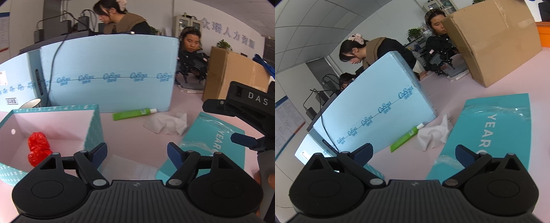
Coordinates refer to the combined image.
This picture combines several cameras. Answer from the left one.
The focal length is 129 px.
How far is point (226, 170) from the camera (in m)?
0.060
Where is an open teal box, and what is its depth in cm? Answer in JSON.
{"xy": [93, 127], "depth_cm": 23.6}
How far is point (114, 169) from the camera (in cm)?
27.1
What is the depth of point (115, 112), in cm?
46.2
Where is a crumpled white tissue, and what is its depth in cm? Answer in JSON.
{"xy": [166, 124], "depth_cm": 40.1}
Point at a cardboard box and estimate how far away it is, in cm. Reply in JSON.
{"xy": [230, 75], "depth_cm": 39.1}
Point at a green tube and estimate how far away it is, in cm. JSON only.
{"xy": [134, 114], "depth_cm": 44.0}
